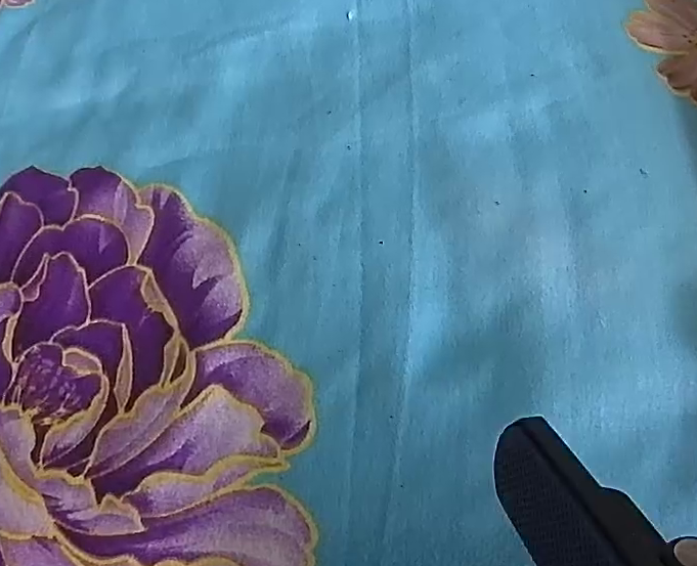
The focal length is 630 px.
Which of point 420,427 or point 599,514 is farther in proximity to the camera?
point 420,427

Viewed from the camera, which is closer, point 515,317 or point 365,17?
point 515,317

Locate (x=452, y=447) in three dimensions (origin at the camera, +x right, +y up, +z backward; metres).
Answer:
(0.031, -0.046, -0.173)

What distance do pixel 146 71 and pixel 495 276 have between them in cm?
16.3

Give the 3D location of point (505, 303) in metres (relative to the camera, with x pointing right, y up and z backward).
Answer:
(0.049, -0.007, -0.191)

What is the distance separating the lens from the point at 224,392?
182mm

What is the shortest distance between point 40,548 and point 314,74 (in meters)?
0.196

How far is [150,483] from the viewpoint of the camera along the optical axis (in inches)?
6.67

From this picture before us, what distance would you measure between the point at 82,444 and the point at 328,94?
15.3 centimetres

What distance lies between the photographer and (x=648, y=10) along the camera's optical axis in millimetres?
247

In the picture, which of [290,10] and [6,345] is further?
[290,10]

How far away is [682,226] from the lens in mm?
199

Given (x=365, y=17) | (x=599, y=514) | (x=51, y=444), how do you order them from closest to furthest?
(x=599, y=514), (x=51, y=444), (x=365, y=17)

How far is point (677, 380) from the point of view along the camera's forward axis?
17.7cm

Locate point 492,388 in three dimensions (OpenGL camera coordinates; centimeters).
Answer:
(4.3, -3.1, -18.0)

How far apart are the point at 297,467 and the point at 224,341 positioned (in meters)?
0.044

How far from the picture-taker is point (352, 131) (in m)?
0.223

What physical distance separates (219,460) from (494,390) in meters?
0.082

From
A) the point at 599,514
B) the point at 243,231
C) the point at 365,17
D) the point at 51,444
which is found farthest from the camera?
the point at 365,17

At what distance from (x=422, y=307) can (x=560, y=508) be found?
10.3 cm

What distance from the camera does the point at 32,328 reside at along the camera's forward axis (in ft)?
0.625

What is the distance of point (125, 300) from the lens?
19.6cm

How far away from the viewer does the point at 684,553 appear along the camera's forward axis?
0.075 m
